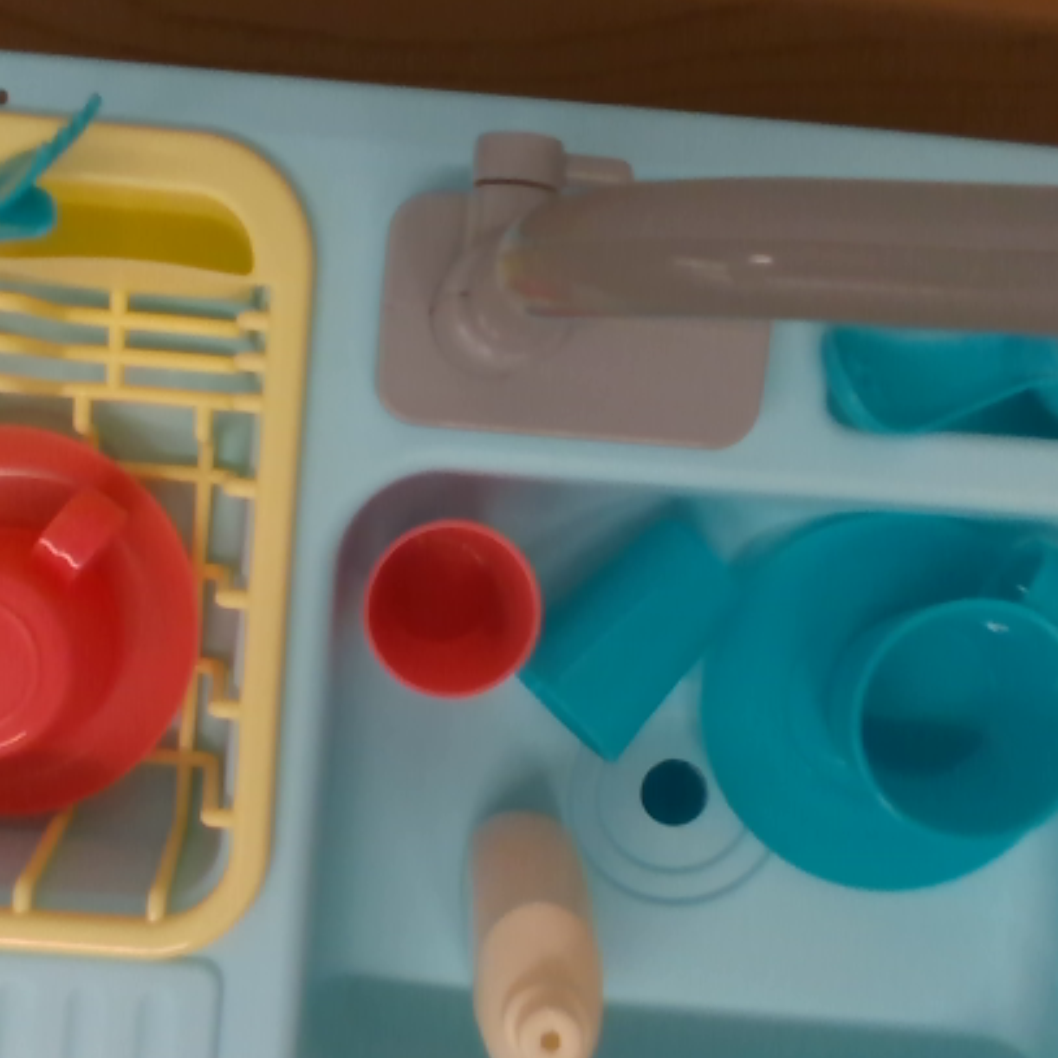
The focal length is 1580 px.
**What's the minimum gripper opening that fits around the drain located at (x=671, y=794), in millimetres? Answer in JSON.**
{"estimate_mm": 18}

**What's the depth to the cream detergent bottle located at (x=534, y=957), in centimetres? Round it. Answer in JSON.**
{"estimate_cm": 34}

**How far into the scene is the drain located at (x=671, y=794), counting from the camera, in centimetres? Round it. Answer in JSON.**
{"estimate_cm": 43}

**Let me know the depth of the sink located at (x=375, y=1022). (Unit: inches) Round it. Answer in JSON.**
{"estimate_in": 17}

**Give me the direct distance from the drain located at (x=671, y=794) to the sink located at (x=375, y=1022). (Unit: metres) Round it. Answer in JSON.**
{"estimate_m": 0.10}

